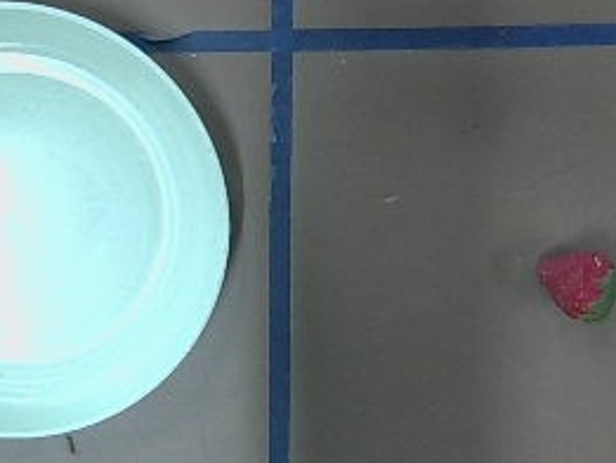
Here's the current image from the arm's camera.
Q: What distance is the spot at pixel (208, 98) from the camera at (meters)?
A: approximately 0.503 m
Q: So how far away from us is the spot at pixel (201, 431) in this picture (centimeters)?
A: approximately 53.2 cm
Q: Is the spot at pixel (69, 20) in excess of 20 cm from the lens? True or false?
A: true
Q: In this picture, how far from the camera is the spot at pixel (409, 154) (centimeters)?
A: approximately 51.6 cm
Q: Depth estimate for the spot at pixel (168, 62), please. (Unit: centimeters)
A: approximately 49.9 cm
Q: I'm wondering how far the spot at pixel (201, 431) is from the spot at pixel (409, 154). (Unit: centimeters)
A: approximately 16.5 cm
